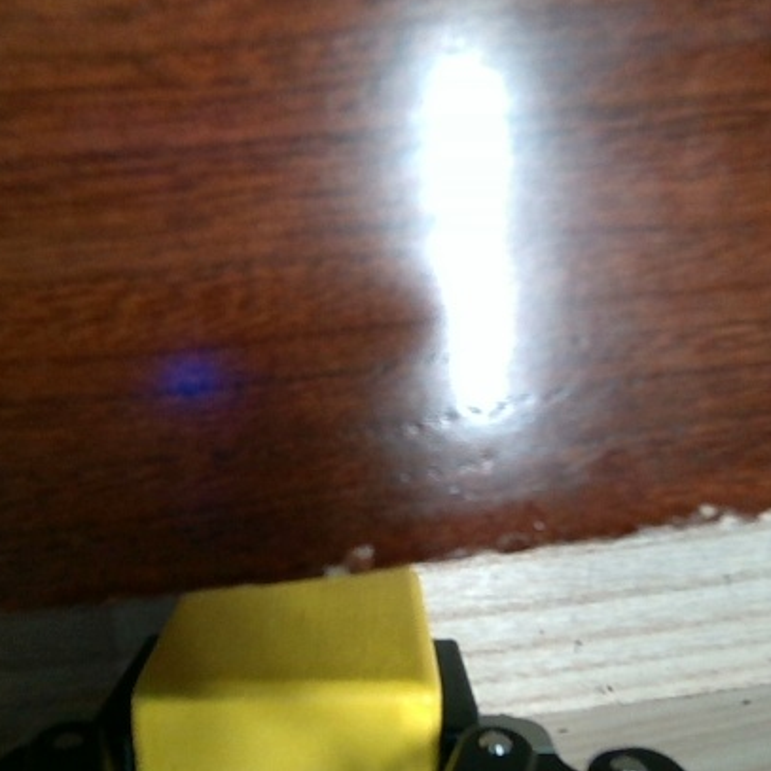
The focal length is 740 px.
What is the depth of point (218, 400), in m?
0.082
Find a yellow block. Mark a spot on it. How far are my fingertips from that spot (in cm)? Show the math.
Where the fingertips would meet: pixel (306, 679), depth ≈ 16.4 cm
Yellow block: pixel (285, 707), depth ≈ 11.7 cm
Ahead = object depth - fingertip depth = 11.7 - 16.4 = -4.7 cm
Right of the fingertips ≈ 0.0 cm
Down from the fingertips ≈ -1.2 cm
Distance = sqrt(ahead^2 + right^2 + down^2) = sqrt((-4.7)^2 + 0.0^2 + (-1.2)^2) = 4.9 cm
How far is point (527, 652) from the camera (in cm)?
18.9
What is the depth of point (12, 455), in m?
0.080
